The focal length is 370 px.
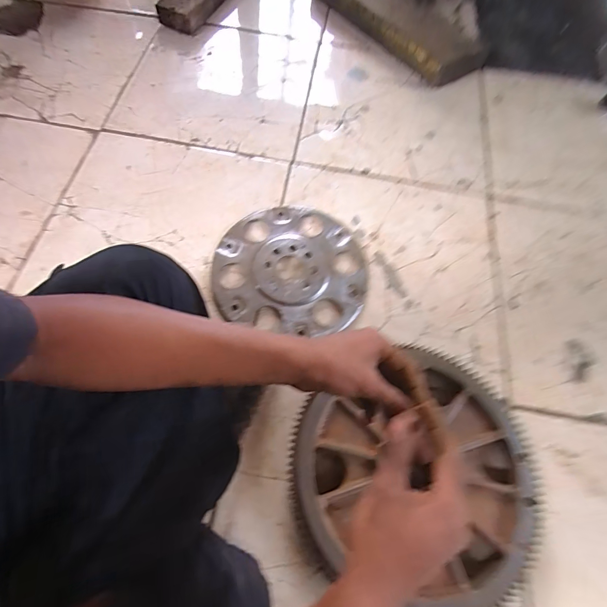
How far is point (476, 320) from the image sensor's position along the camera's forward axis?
641 millimetres

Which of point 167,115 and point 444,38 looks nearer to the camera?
point 167,115

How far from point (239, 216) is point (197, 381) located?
405 millimetres

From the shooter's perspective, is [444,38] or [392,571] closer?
[392,571]

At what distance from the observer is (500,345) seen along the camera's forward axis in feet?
2.06

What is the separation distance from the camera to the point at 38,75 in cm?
76.4

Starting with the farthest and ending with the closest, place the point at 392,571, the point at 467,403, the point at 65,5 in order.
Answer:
the point at 65,5
the point at 467,403
the point at 392,571

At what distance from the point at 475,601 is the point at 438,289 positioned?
0.42 m

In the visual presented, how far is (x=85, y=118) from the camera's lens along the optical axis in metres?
0.73

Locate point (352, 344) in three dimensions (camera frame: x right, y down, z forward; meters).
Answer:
(0.047, 0.037, 0.365)

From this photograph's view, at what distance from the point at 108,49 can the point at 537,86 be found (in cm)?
100.7

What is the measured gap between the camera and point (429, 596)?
462 millimetres

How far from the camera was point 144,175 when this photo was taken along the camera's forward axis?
0.70 m

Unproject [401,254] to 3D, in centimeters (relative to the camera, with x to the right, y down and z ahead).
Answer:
(17.8, -9.2, 68.1)

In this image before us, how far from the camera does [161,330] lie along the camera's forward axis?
33.9 cm

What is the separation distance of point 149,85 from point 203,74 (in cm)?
12.9

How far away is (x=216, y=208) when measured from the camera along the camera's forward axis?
686mm

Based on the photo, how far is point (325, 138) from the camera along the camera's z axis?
2.547 ft

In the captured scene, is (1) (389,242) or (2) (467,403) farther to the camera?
(1) (389,242)

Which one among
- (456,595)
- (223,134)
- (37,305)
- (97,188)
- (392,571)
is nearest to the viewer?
(392,571)

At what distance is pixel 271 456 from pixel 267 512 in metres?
0.07

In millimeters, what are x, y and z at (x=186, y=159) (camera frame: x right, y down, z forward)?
(-235, -289, 714)

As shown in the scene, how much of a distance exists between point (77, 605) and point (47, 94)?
0.89m
